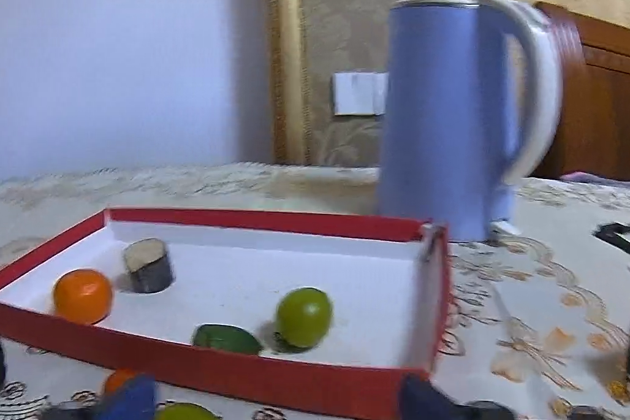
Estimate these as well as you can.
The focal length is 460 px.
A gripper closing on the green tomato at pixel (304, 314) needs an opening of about 3 centimeters.
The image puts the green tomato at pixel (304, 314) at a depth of 26 centimeters.
